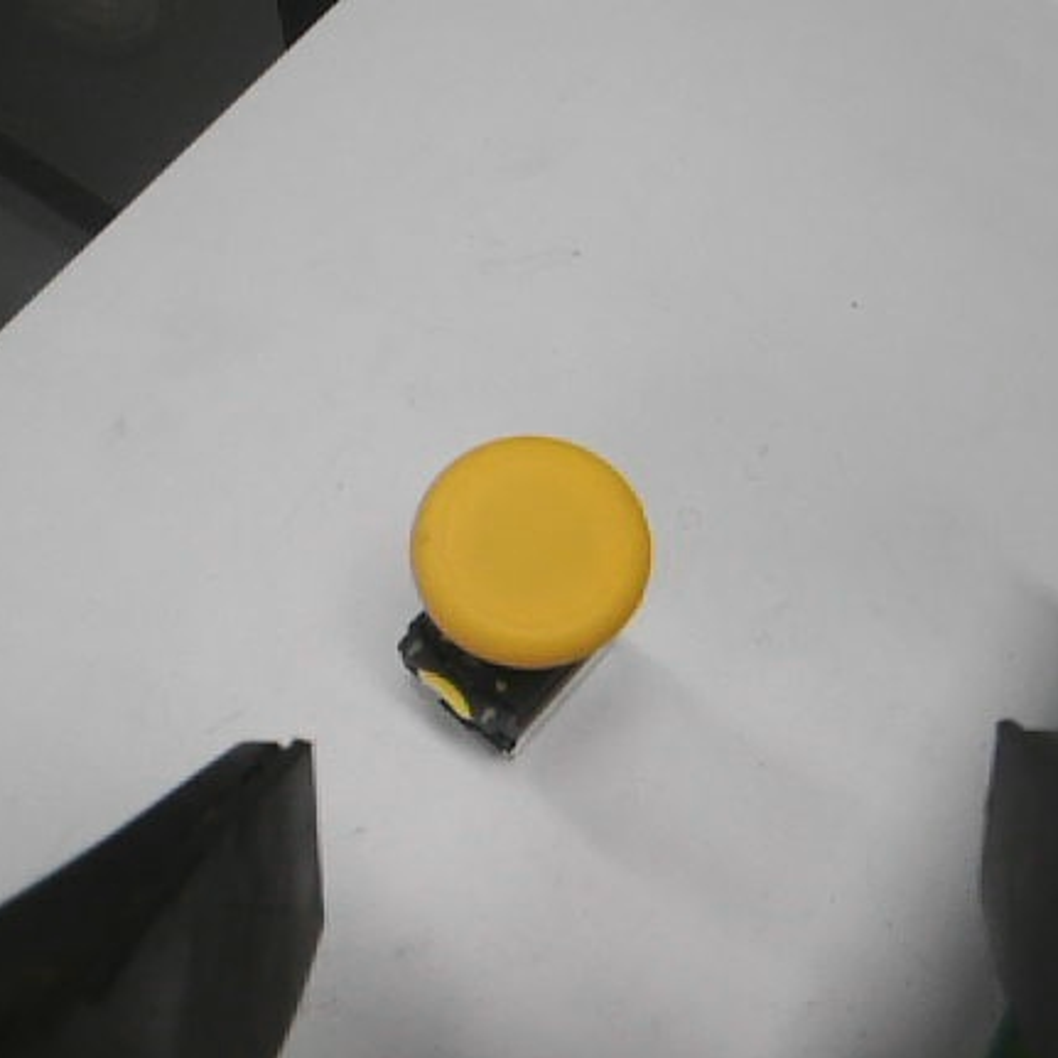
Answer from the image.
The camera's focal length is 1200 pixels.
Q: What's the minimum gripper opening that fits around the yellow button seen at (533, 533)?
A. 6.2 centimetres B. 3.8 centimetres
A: B
